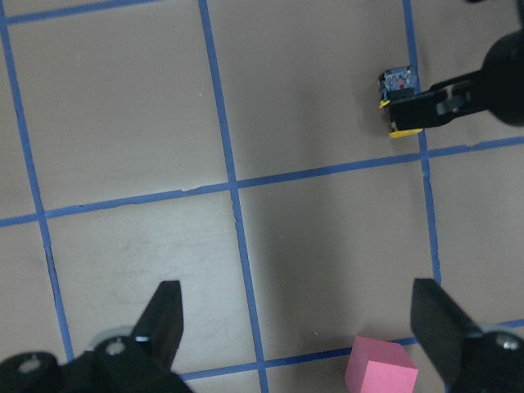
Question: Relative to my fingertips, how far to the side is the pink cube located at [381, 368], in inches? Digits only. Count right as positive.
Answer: 4.4

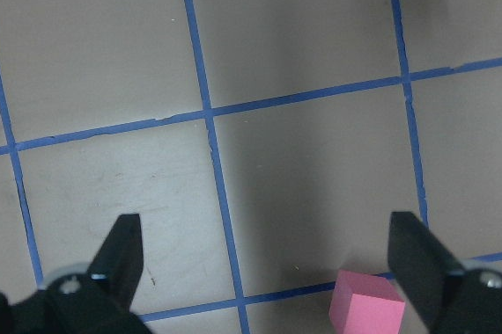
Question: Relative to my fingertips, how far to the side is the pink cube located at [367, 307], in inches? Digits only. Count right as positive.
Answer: 5.0

